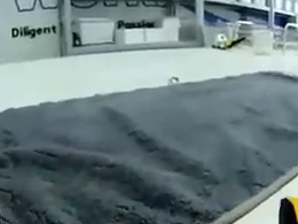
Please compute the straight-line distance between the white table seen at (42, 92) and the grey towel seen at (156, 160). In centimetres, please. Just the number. 34
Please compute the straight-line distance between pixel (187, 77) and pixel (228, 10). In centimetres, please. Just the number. 360
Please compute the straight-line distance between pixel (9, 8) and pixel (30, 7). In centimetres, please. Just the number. 24
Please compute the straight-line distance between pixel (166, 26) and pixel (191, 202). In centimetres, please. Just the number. 276
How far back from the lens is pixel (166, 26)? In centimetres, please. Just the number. 271
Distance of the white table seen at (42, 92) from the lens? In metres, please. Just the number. 0.47
